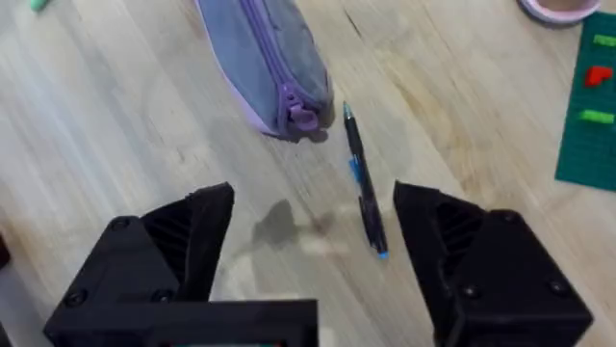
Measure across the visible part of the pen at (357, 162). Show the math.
Physical span: about 14.5 cm
Endpoints: (343, 105), (381, 257)
Apparent span = sqrt((381 - 343)^2 + (257 - 105)^2) = 157 px
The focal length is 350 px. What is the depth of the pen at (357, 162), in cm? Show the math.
Distance = focal length * physical span / apparent span = 350 * 14.5 / 157 = 32.3 cm
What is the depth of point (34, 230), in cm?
35.2
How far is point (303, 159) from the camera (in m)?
0.34
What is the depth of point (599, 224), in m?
0.32
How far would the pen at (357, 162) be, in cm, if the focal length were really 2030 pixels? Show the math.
Distance = focal length * physical span / apparent span = 2030 * 14.5 / 157 = 187.5 cm
